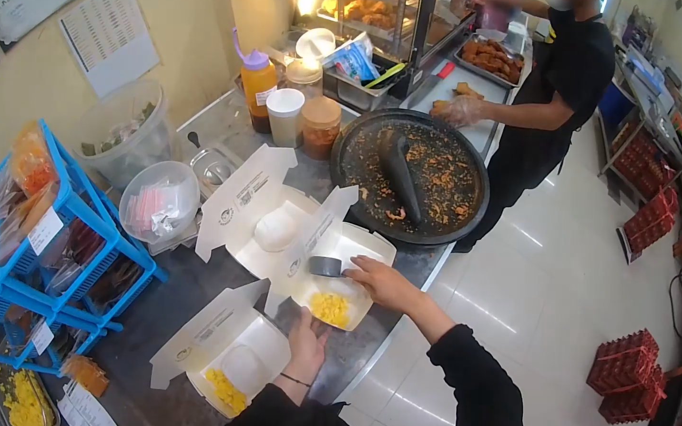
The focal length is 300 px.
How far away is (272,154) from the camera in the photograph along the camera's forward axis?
540 millimetres

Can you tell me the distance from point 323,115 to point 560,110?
0.654 m

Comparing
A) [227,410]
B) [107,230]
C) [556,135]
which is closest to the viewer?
[107,230]

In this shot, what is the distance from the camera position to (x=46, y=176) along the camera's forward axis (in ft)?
0.954

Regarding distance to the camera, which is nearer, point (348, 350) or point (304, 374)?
point (304, 374)

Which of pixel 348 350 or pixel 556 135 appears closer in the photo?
pixel 348 350

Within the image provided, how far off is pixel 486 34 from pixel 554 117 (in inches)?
32.17

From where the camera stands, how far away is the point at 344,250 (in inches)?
23.81

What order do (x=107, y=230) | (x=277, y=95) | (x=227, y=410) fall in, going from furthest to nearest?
(x=277, y=95) → (x=227, y=410) → (x=107, y=230)

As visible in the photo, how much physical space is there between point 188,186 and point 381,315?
0.450m

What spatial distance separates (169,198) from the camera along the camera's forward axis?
1.620 feet

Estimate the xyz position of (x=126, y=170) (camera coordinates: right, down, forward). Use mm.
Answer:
(-495, -97, 547)

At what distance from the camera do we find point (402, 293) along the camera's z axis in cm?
43.6

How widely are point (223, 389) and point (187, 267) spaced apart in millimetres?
264

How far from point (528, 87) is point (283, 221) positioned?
32.47 inches

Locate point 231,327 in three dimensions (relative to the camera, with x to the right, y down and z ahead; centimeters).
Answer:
(-18.8, 20.5, 46.6)

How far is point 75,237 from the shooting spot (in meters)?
0.355

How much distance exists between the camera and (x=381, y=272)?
46.8cm

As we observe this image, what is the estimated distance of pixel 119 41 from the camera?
482 mm

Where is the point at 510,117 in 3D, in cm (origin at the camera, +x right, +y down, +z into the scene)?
(47.1, -25.1, 68.0)

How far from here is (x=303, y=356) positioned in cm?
40.0

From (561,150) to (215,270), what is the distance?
1089 mm

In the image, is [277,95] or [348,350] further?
[277,95]
